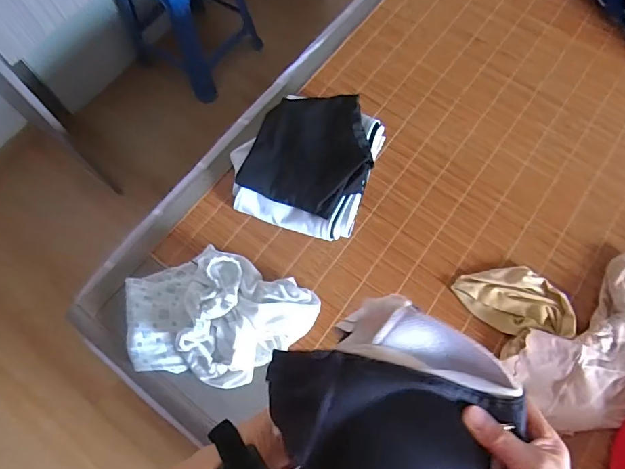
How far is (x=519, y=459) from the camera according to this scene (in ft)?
1.011

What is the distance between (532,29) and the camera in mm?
981

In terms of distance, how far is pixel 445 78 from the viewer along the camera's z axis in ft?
3.060

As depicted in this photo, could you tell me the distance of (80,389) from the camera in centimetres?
126.7

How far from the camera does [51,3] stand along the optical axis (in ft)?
2.928

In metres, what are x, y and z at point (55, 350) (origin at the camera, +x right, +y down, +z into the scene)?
(-0.754, 0.340, 1.272)

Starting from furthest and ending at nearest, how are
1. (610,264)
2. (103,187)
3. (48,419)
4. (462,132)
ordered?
(103,187) → (48,419) → (462,132) → (610,264)

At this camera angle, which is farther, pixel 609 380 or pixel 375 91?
pixel 375 91

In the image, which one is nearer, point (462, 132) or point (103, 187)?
point (462, 132)

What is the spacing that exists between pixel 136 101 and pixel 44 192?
0.422m

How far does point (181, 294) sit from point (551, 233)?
2.177ft

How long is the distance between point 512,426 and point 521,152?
67.4 cm

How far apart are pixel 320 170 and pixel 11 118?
1343 mm

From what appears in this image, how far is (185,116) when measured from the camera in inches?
61.24

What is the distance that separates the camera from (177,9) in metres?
1.315

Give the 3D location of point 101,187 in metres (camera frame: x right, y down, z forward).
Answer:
(-0.694, -0.154, 1.426)

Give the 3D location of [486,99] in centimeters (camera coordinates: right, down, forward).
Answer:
(36.5, -28.4, 91.4)

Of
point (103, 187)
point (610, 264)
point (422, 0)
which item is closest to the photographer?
point (610, 264)

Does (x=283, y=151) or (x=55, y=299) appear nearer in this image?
(x=283, y=151)

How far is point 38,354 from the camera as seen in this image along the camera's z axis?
1.262 m

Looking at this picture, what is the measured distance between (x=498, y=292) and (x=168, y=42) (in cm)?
127.2

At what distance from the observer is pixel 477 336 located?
72.3cm

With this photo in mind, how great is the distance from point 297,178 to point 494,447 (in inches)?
22.02
